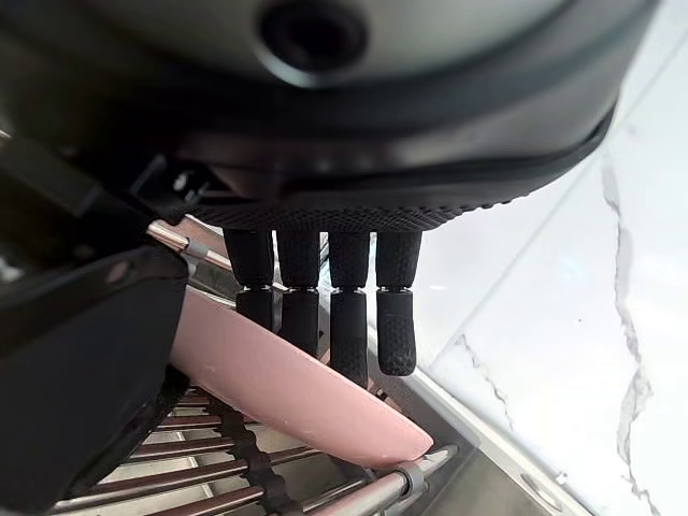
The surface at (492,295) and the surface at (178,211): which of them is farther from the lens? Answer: The surface at (492,295), it's more distant.
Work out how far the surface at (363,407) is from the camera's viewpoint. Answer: It's about 3.8 inches away.
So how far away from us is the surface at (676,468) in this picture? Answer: That's 10.6 inches.
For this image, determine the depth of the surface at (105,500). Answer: About 4.0 inches from the camera.
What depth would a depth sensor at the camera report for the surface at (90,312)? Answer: Approximately 2.1 inches.
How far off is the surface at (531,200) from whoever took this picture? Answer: It's 15.6 inches away.
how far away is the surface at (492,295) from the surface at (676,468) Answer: Somewhere around 8.4 inches.
